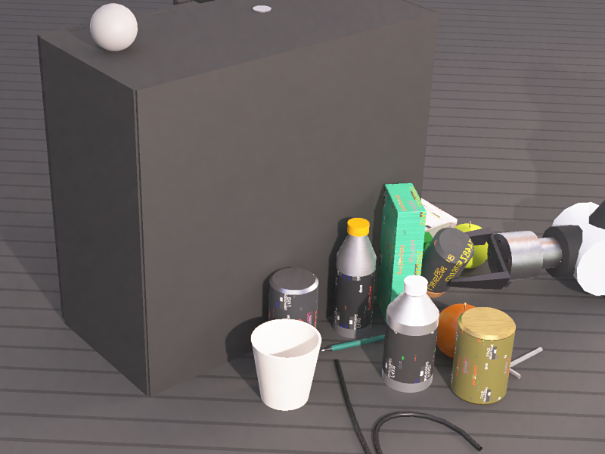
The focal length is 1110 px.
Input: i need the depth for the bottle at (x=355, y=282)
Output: around 1.54m
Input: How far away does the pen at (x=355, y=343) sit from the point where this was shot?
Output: around 1.56m
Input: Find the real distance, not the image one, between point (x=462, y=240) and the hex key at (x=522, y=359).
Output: around 0.18m
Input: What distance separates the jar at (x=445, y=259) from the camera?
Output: around 1.55m
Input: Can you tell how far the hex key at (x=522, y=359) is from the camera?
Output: around 1.55m
